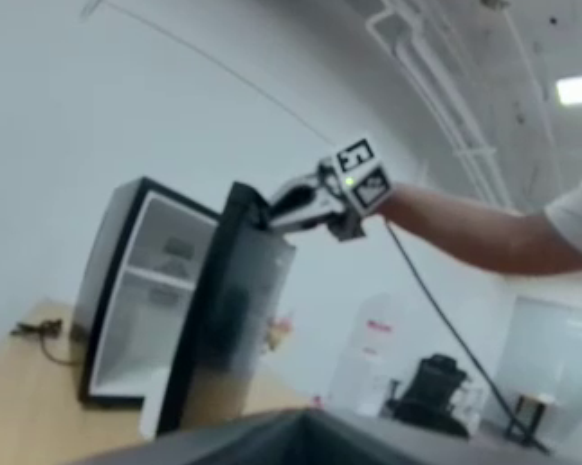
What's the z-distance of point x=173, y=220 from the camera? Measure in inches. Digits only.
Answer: 27.9
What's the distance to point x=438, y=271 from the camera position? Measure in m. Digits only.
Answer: 2.643
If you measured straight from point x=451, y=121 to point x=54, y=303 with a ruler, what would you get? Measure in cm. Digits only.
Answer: 269.7
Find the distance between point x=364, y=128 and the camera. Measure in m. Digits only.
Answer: 1.993
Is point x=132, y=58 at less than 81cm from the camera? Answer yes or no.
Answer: no
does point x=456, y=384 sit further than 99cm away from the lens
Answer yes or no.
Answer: yes
